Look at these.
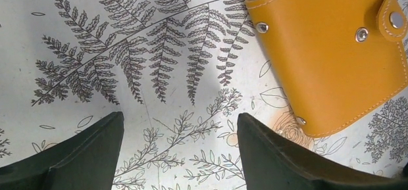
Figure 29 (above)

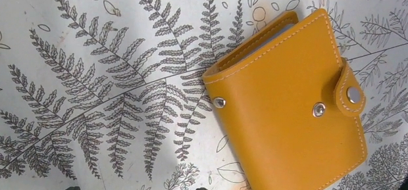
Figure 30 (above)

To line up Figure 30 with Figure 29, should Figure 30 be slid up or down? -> up
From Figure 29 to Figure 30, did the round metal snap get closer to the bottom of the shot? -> yes
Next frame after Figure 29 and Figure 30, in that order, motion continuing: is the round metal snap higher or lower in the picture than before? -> lower
